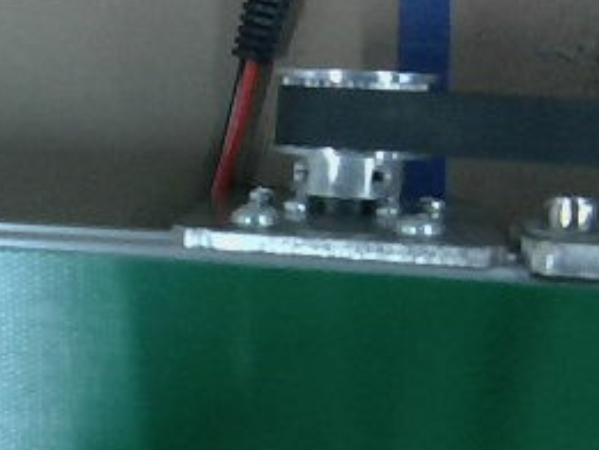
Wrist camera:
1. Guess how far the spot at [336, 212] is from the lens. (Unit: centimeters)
approximately 17.6 centimeters
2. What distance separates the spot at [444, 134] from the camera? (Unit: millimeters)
approximately 172 millimeters
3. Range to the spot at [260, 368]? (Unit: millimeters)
approximately 161 millimeters
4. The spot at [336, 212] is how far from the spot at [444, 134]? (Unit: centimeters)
approximately 2.1 centimeters
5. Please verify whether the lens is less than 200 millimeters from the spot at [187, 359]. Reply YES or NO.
YES
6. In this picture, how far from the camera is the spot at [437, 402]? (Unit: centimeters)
approximately 16.0 centimeters
